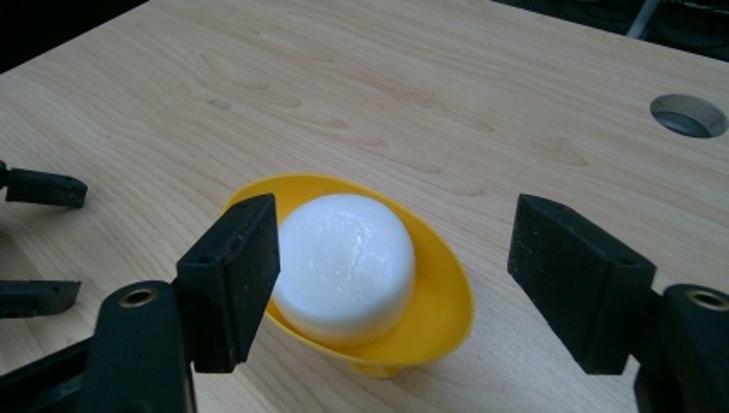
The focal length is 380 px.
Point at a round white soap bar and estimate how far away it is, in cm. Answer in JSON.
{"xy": [343, 289], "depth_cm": 14.7}
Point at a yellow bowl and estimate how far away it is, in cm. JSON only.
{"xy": [432, 331], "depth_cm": 15.6}
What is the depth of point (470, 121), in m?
0.29
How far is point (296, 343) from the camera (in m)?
0.20
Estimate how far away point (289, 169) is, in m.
0.27
